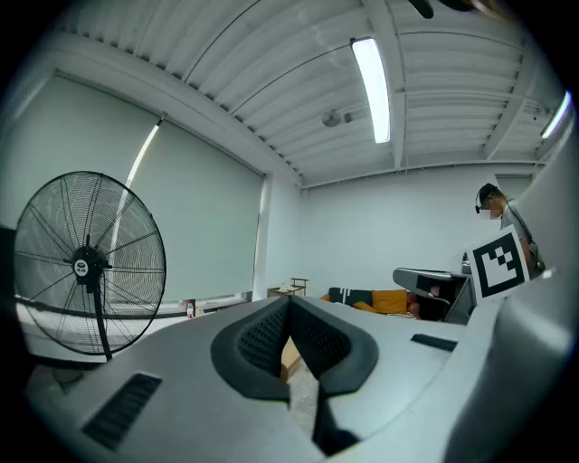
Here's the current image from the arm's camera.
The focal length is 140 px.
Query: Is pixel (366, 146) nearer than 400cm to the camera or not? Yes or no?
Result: Yes
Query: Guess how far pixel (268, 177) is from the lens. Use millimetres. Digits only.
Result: 2502
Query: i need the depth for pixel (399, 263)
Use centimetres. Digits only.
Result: 198.8
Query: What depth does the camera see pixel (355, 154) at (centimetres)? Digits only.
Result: 224.2
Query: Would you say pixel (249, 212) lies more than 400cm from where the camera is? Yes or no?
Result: No
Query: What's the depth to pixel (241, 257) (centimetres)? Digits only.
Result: 201.0
